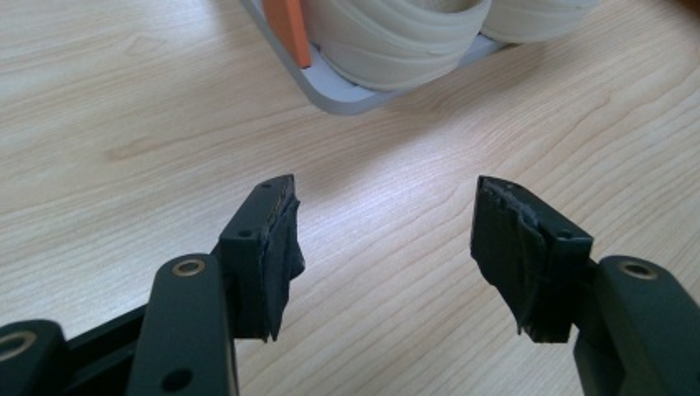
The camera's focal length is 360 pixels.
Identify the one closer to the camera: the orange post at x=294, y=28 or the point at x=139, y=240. the point at x=139, y=240
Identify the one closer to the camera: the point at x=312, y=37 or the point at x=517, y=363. the point at x=517, y=363
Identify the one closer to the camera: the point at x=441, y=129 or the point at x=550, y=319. the point at x=550, y=319
